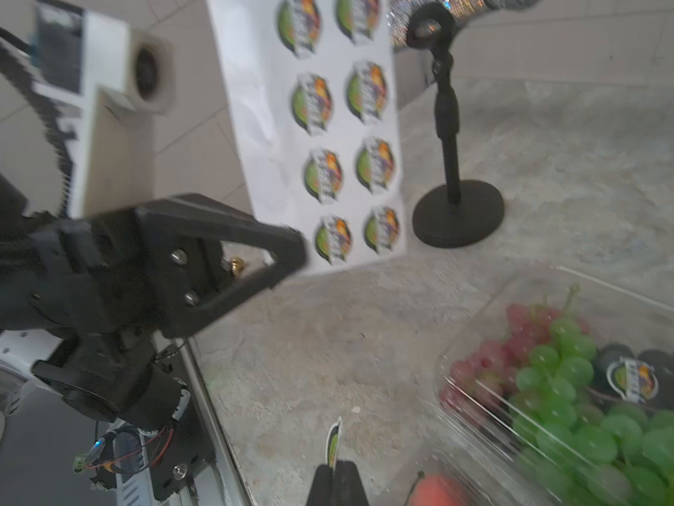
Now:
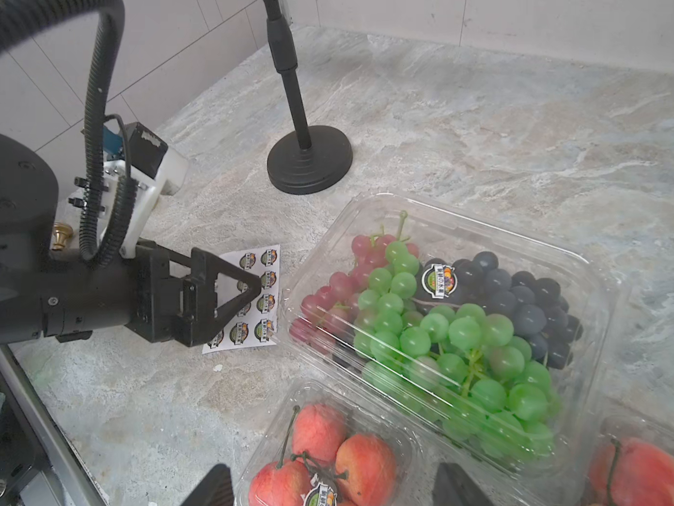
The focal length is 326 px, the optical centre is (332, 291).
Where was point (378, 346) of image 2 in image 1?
[546, 438]
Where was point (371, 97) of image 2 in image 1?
[527, 149]
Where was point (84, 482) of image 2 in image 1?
[239, 485]
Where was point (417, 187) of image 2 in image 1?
[586, 250]
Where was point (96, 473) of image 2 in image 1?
[248, 479]
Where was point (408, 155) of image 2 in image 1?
[572, 213]
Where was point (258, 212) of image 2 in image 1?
[400, 262]
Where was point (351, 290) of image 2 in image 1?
[506, 363]
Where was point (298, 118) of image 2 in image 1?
[452, 176]
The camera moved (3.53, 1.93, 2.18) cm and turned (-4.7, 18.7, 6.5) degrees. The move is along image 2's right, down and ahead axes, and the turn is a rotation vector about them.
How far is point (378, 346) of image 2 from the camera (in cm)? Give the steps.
Match in image 1: (546, 438)
Lens distortion: small, but non-square pixels can throw off triangulation
Depth ~ 21.2 cm
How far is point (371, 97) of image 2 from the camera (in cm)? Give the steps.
Match in image 1: (527, 149)
Lens distortion: small, but non-square pixels can throw off triangulation
Depth ~ 49.7 cm
